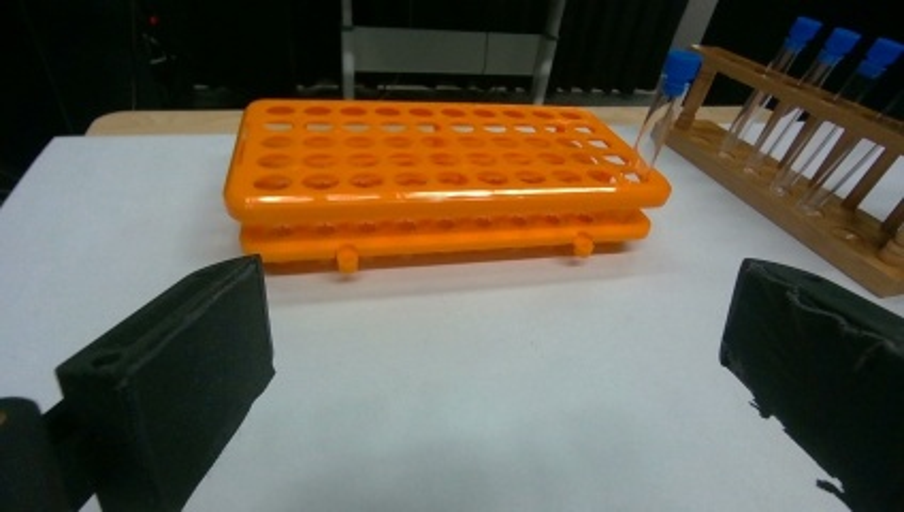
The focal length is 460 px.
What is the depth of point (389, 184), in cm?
23.7
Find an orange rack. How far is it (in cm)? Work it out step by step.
Location: (365, 178)
Edge pixels: (224, 186), (668, 186)
Size in the image = 668 - 224 = 444 px
Physical size ≈ 24.0 cm
Depth = focal length · physical size / size in the image = 460 · 24.0 / 444 = 24.9 cm
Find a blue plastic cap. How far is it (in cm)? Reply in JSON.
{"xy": [804, 26], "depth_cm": 32.8}
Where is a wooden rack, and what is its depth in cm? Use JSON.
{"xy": [858, 240], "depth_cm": 31.6}
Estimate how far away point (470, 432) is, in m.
0.187
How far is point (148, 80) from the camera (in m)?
1.238
